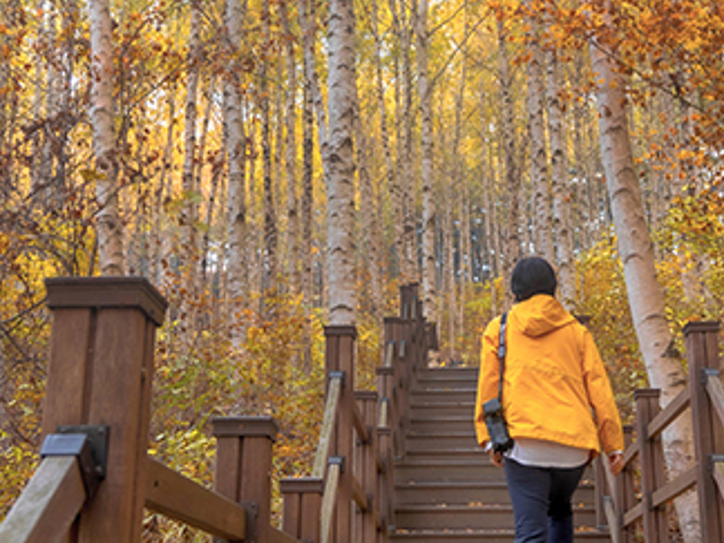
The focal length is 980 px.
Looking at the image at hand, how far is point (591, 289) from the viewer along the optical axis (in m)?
15.3

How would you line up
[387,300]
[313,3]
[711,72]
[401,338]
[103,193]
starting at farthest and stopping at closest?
[387,300] → [313,3] → [401,338] → [103,193] → [711,72]

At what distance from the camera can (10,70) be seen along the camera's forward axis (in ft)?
28.9

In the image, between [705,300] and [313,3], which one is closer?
[705,300]

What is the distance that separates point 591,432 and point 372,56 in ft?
57.1

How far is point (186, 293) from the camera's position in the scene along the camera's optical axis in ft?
31.3

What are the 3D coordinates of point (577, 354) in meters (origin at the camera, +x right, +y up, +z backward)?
(1.01, -0.38, -4.53)

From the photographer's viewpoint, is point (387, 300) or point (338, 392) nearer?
point (338, 392)

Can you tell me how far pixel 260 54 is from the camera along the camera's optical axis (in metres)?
11.6

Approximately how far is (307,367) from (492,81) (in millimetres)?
14622

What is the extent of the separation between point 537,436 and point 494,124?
74.7ft

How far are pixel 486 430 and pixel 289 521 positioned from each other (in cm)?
140

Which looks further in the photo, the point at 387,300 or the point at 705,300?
the point at 387,300

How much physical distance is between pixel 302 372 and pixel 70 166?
4.67 m

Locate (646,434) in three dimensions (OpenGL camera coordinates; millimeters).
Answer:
(1548, -877, -5295)

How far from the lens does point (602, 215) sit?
29.5 meters

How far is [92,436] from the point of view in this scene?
1.61 m

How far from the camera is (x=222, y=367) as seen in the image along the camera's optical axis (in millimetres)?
9441

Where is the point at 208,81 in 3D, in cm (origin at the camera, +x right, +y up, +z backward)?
(-184, 231, -1184)

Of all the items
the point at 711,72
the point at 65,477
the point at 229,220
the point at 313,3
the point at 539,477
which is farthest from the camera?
the point at 313,3

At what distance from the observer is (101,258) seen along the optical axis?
7751mm

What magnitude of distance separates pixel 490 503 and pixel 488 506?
0.77 feet

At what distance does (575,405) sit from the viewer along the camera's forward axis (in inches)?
175
